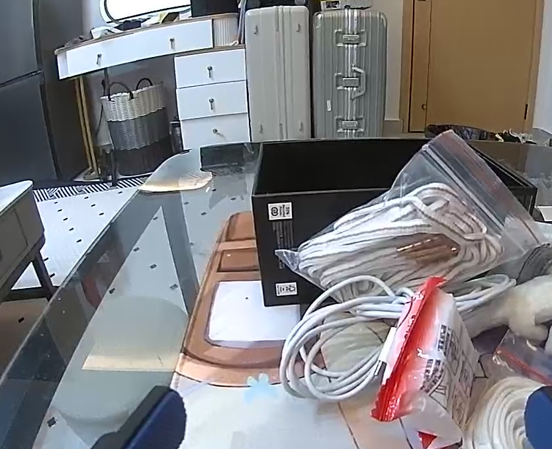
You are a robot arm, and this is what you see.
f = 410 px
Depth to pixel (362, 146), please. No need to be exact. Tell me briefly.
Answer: About 0.3 meters from the camera.
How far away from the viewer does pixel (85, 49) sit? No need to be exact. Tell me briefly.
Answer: Its depth is about 1.7 meters.
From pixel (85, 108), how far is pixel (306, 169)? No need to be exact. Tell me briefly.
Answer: approx 2.1 meters
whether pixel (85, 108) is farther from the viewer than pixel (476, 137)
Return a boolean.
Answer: True
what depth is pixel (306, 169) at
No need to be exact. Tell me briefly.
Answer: That's 0.3 meters.
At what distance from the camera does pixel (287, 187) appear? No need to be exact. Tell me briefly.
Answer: Roughly 0.3 meters.
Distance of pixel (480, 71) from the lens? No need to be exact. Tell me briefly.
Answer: I'd say 2.1 meters.
